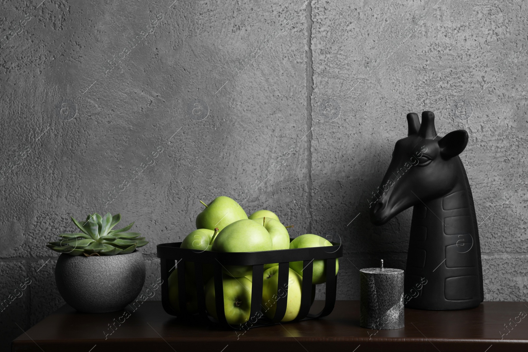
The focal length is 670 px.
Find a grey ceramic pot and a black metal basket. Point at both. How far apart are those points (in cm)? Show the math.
Grey ceramic pot: pixel (100, 280), depth ≈ 94.8 cm
Black metal basket: pixel (256, 287), depth ≈ 85.2 cm
Gap across the image ≈ 22.2 cm
Depth gap = 94.8 - 85.2 = 9.6 cm
Straight-line distance = √(gap across the image² + depth gap²) = √(22.2² + 9.6²) = 24.2 cm
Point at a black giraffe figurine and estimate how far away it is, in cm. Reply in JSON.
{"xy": [433, 217], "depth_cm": 99.6}
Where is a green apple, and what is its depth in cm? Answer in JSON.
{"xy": [242, 242], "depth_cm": 85.0}
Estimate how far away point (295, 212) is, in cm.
113.2
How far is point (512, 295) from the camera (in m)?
1.12
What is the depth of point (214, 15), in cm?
115.2
